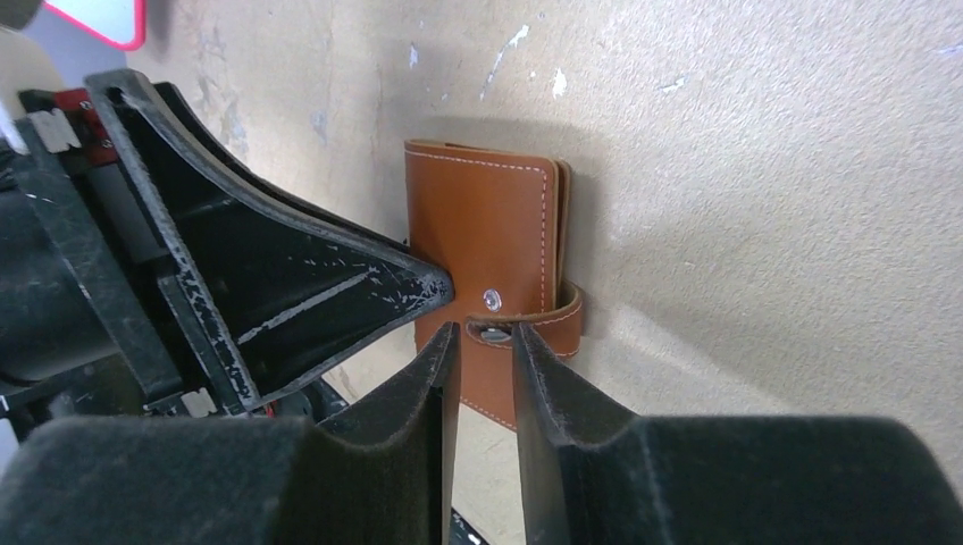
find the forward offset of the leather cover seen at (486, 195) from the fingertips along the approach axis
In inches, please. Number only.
1.7
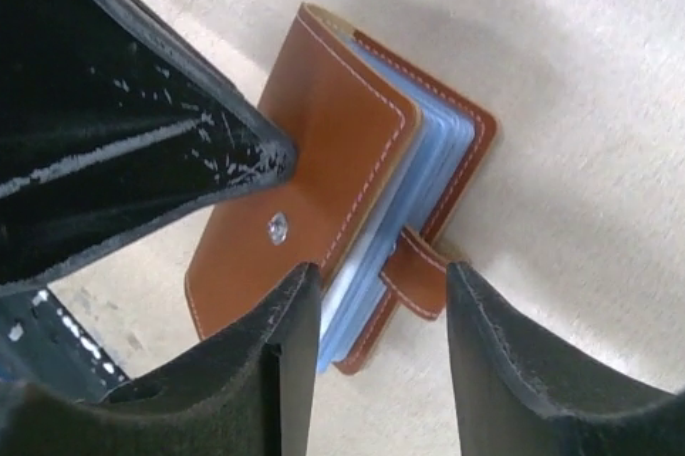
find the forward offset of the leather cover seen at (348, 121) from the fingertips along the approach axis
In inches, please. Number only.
1.3
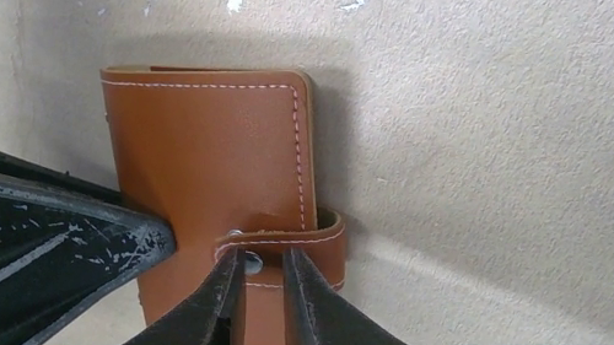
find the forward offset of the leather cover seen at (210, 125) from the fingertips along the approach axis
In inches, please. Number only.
1.2
